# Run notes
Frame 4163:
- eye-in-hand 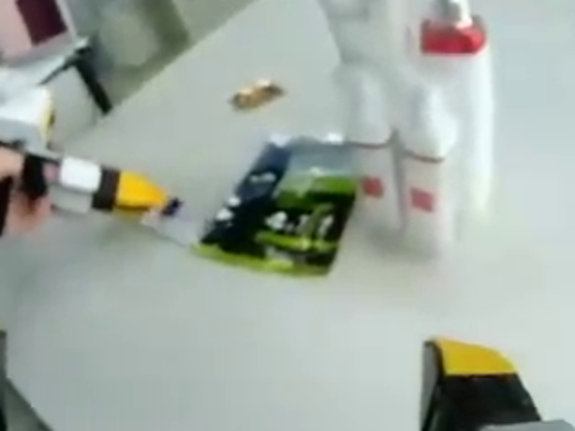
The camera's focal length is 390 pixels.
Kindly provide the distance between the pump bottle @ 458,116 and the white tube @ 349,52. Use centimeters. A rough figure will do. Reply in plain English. ~7 cm
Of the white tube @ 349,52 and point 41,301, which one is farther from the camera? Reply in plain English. Point 41,301, I'd say.
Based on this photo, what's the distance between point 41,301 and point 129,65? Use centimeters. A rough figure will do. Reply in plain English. approx 368 cm
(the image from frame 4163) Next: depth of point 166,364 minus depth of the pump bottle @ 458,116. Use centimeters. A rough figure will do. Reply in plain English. Estimated 4 cm.
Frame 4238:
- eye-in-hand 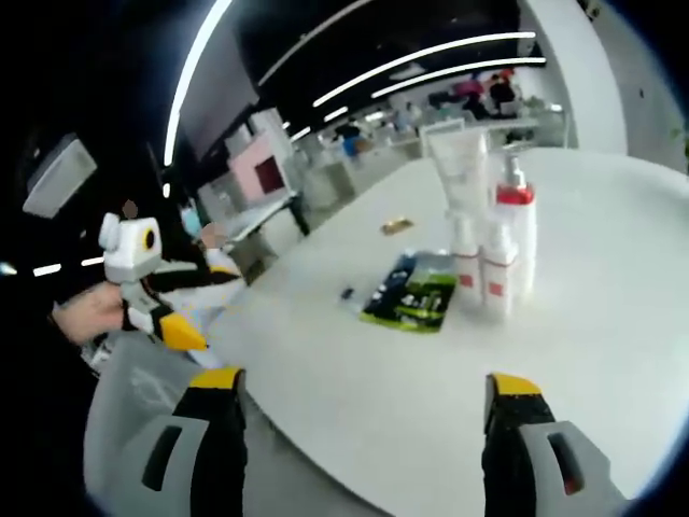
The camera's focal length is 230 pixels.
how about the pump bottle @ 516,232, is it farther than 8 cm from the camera Yes.
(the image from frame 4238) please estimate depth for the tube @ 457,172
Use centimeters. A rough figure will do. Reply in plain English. Estimated at 19 cm.
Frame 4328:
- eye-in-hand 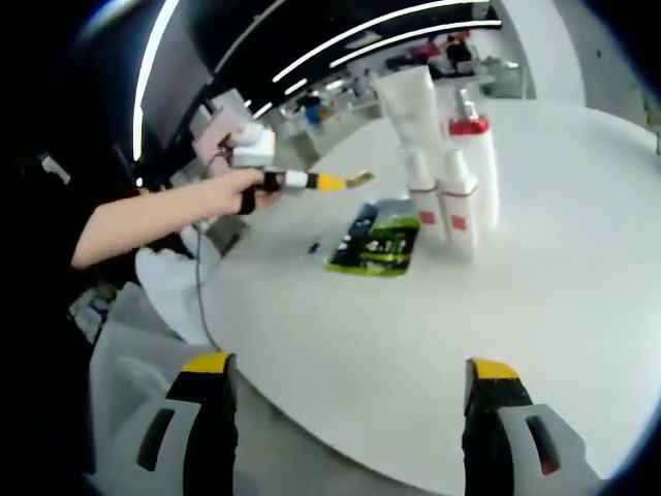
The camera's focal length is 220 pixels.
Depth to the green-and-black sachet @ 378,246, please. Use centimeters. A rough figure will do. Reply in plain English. Depth: 28 cm.
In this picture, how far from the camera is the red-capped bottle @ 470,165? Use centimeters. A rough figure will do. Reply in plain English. 15 cm or so.
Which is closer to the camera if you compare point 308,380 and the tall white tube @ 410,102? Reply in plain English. The tall white tube @ 410,102 is closest.
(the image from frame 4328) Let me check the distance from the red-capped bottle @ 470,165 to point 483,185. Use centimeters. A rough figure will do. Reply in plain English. It's about 3 cm.
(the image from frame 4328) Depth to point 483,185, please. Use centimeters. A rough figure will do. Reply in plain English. I'd estimate 16 cm.
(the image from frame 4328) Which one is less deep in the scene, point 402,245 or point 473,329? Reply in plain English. Point 473,329 is the nearer one.
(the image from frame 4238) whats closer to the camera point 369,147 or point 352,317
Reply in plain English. Going with point 352,317.
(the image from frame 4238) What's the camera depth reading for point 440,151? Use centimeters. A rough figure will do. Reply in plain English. It's roughly 19 cm from the lens.
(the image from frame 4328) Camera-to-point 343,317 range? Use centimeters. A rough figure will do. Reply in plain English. 23 cm, roughly.
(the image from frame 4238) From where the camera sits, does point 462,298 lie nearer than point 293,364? Yes.
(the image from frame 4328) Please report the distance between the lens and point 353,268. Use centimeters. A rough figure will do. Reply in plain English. 27 cm from the camera.
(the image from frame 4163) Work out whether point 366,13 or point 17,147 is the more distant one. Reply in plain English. Point 17,147 is further.
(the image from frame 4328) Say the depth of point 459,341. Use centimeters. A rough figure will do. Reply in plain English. It's about 15 cm away.
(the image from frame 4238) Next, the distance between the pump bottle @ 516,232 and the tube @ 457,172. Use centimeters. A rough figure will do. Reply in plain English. ~8 cm
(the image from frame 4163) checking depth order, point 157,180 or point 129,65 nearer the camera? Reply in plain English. Point 157,180, it seems.
